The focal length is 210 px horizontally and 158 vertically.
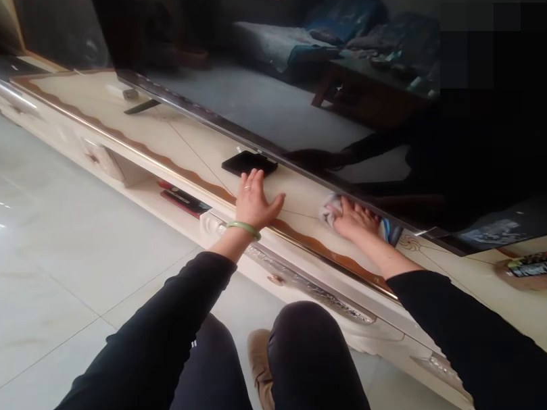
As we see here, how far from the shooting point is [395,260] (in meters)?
0.343

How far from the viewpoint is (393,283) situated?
32.1 cm

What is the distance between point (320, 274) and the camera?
1.488ft

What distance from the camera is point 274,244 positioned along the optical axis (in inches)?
17.97

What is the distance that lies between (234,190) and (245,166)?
0.297 feet

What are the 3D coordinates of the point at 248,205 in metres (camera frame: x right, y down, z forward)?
(-0.046, 0.001, 0.372)

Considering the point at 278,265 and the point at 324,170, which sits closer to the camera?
the point at 278,265

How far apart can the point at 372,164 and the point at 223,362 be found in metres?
0.789

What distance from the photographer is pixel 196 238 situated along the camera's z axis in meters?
0.662

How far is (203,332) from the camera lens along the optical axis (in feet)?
1.329

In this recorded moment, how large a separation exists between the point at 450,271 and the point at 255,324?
0.583 m

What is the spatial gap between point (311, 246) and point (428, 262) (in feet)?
0.873

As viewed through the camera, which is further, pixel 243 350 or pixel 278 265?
pixel 243 350

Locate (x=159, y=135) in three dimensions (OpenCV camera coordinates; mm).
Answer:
(-283, -224, 517)

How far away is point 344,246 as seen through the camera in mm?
414

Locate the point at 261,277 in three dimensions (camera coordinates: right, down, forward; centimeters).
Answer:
(-3.8, 29.0, 60.7)

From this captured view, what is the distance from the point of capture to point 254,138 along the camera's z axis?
0.610m

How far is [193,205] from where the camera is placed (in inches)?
28.44

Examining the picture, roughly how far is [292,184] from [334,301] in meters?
0.382

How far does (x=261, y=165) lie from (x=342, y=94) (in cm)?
203.5
